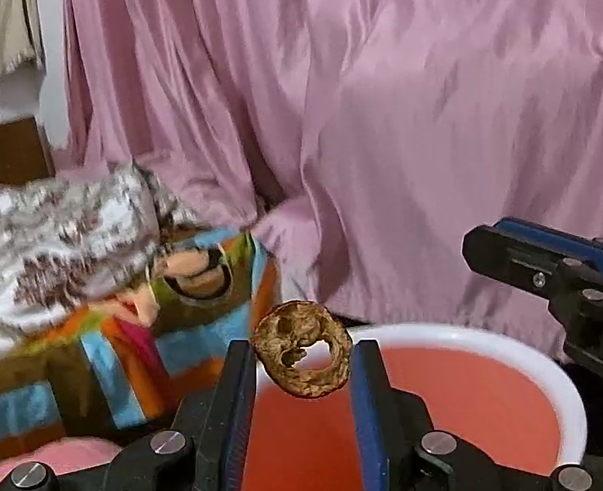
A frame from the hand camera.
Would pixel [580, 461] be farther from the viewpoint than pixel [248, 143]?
No
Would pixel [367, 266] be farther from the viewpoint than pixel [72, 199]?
No
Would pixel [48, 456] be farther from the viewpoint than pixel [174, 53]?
No
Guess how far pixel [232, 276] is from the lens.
79.3 centimeters
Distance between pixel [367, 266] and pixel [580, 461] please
50.7 centimeters
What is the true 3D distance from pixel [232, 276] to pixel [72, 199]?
101.1 centimeters
